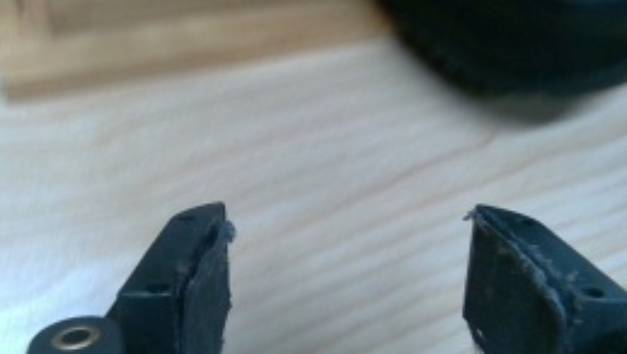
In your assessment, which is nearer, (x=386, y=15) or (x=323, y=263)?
(x=323, y=263)

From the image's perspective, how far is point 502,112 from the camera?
21.9 centimetres

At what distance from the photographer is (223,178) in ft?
0.59

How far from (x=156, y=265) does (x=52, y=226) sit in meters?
0.10

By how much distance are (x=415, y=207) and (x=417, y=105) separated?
0.05 m

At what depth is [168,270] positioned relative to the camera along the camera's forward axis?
0.08 meters

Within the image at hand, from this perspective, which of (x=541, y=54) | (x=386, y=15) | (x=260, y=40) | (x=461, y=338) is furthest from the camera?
(x=386, y=15)

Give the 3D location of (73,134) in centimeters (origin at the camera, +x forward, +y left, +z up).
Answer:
(18.1, 8.3, 1.5)

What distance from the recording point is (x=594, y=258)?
182 mm

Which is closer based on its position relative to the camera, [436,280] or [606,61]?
[436,280]

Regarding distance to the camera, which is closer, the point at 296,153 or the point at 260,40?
the point at 296,153

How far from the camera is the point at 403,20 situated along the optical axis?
0.755 feet

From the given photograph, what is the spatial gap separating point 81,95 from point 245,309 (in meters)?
0.10

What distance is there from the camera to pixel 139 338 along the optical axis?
0.235 ft

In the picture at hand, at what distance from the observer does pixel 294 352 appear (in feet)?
0.48

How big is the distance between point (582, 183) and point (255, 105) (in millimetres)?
128

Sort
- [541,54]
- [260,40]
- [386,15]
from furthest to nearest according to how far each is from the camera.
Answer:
1. [386,15]
2. [260,40]
3. [541,54]

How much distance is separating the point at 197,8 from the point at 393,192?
116mm

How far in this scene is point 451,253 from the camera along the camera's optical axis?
17.4 centimetres

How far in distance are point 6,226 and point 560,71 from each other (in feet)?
0.62

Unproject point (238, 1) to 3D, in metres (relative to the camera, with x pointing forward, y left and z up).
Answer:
(0.232, 0.033, 0.076)

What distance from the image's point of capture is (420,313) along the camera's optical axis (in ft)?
0.52

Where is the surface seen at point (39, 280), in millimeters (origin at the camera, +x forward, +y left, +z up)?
(146, 79, -29)
